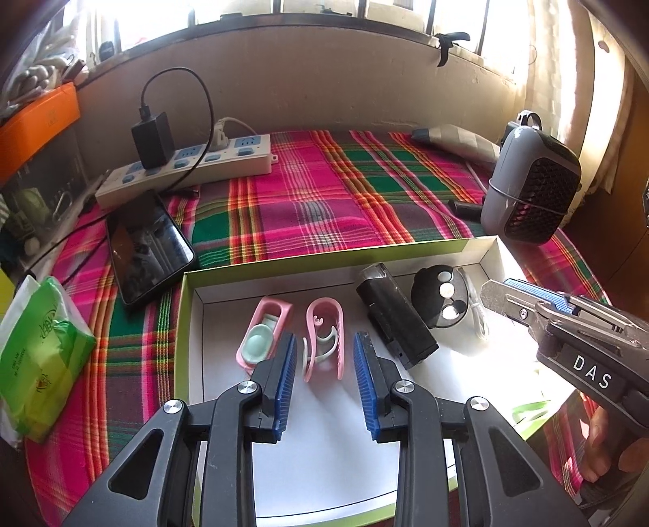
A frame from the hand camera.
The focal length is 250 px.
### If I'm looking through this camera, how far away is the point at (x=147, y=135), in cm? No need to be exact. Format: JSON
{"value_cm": 21}

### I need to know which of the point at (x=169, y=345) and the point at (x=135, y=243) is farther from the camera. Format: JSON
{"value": "point at (x=135, y=243)"}

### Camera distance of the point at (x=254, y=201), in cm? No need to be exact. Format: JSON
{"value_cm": 24}

